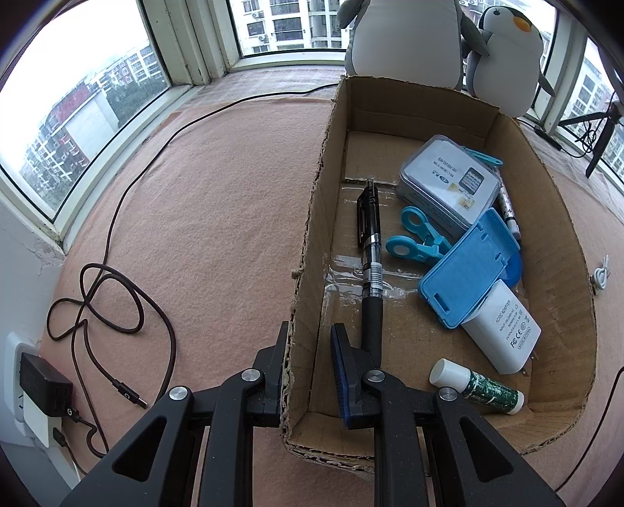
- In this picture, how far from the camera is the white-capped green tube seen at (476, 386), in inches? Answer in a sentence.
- Along the camera's viewing axis, the white-capped green tube seen at (476, 386) is 3.7 in out.
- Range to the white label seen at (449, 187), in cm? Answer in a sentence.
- Looking through the camera, the white label seen at (449, 187) is about 14.2 cm away.
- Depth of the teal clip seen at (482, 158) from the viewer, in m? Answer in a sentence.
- The z-distance from the camera to the teal clip seen at (482, 158) is 0.155 m.
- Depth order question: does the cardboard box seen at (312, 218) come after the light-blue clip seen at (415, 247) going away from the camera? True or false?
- False.
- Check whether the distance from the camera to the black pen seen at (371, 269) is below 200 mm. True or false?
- True.
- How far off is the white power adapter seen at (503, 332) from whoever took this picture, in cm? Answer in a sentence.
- The depth of the white power adapter seen at (503, 332) is 9.7 cm.
